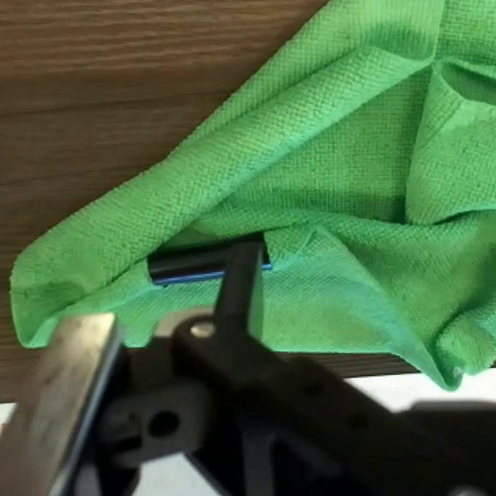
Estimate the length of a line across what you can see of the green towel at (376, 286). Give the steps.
True span ≈ 15.7 cm
Endpoints: (224, 103), (458, 385)
Span in pixels = sqrt((458 - 224)^2 + (385 - 103)^2) = 366 px
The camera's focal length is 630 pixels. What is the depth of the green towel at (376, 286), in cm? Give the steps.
Depth = focal length * true span / span in pixels = 630 * 15.7 / 366 = 27.0 cm
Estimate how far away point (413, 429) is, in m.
0.080
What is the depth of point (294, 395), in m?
0.089
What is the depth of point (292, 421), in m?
0.085
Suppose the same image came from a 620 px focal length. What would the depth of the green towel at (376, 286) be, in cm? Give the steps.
Depth = focal length * true span / span in pixels = 620 * 15.7 / 366 = 26.6 cm
